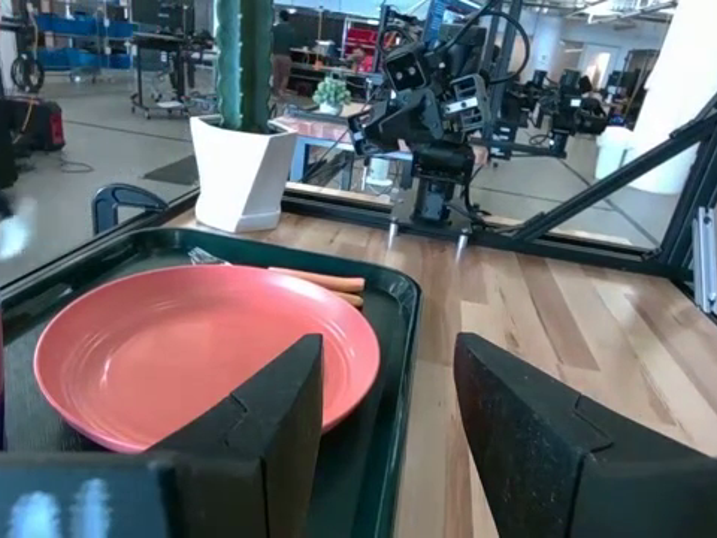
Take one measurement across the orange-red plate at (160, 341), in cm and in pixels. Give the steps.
Physical span ≈ 24.2 cm
Opposite edges: (36, 373), (373, 334)
Span in pixels = √((373 − 36)² + (373 − 334)²) = 339 px
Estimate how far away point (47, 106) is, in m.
3.520
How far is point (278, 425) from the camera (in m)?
0.065
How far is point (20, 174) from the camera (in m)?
3.299
